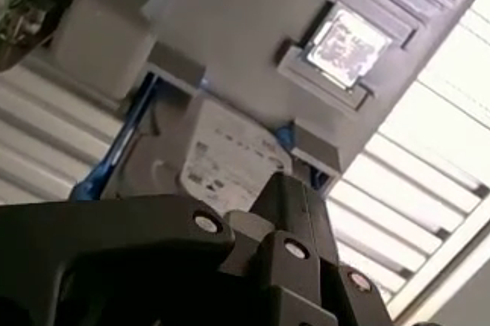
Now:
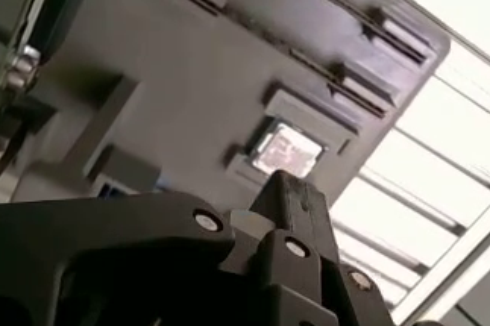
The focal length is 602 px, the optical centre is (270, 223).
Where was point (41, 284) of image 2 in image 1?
on the gripper
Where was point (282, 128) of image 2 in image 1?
[343, 15]
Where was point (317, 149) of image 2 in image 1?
[380, 41]
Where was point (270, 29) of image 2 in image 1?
out of view
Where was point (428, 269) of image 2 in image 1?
[489, 190]
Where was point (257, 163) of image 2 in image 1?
[312, 56]
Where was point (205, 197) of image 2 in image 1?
[252, 102]
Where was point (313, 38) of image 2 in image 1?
out of view
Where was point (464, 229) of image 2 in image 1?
out of view
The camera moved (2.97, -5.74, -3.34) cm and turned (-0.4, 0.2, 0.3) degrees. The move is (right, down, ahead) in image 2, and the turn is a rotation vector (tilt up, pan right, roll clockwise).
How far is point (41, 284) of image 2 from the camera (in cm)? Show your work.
Match in image 1: it moves with the camera, so can't triangulate
Estimated depth ≈ 7.8 cm
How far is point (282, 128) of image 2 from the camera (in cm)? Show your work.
Match in image 1: (343, 15)
Lens distortion: small
Without the rotation = (343, 15) rotated by (0.4, -0.2, -0.3) degrees = (340, 10)
Parallax in y = 10 - 128 = -118 px
Pixels from centre = 10 - 223 = -213 px
Depth = (focal length * move down - pixels from centre * move ahead) / parallax = (602 * (-5.74) - (-213) * (-3.34)) / (-118) = (-3455.48 - 711.42) / (-118) = -4166.9 / (-118) = 35.3 cm
